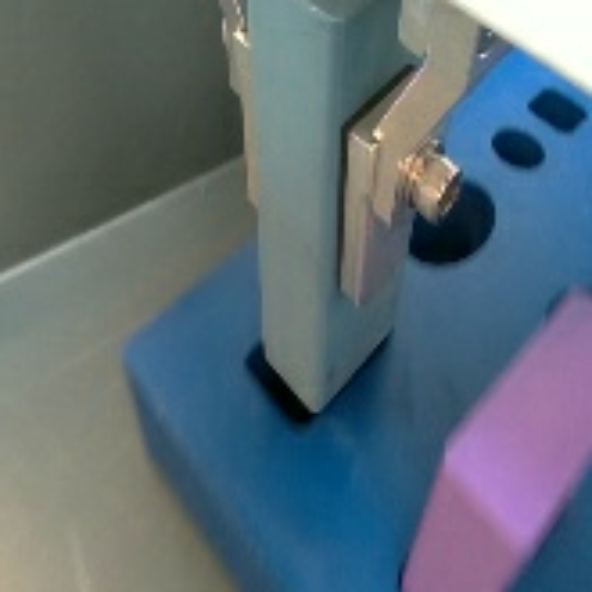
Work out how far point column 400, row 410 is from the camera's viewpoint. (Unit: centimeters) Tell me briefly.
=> Roughly 17.9 cm from the viewpoint.
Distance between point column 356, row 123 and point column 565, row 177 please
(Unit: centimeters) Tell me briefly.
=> Approximately 16.1 cm.
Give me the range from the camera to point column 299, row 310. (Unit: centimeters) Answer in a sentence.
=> It's roughly 15.2 cm from the lens.
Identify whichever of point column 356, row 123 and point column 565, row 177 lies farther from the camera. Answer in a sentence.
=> That's point column 565, row 177.
